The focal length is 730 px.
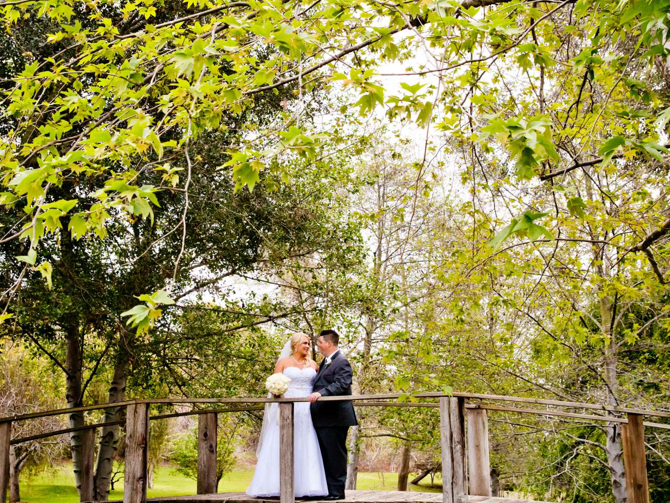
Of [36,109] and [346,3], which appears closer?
[346,3]

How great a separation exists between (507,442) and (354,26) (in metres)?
14.0

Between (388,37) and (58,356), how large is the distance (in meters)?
13.0

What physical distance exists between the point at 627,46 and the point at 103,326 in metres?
10.0

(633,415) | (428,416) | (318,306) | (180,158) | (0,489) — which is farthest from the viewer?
(428,416)

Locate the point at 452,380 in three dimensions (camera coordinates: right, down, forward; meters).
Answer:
(2.14, 2.36, 13.59)

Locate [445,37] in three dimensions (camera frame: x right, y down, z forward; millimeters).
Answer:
(726, -1418, 4823)

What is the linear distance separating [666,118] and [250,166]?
2.30 meters

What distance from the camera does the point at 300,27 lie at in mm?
5432

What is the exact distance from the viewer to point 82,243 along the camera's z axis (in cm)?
1217

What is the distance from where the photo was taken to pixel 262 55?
1319 cm

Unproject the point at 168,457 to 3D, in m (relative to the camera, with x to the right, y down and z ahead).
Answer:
(-5.74, 7.08, 25.31)

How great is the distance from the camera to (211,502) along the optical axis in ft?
30.4

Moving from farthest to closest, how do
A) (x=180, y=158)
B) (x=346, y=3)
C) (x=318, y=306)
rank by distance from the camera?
(x=318, y=306), (x=180, y=158), (x=346, y=3)

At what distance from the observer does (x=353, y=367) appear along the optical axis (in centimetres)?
2329

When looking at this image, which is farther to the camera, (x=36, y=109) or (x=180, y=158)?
(x=180, y=158)

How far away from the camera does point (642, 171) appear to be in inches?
473

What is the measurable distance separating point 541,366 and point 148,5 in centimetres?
1043

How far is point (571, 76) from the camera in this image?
9191 mm

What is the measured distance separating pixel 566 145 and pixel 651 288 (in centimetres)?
253

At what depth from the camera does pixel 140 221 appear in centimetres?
1310

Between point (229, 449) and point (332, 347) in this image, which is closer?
point (332, 347)

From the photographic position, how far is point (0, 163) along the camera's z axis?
474cm
